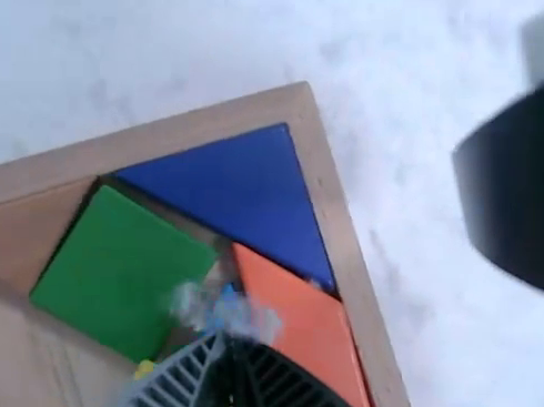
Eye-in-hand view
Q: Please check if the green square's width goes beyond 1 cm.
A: yes
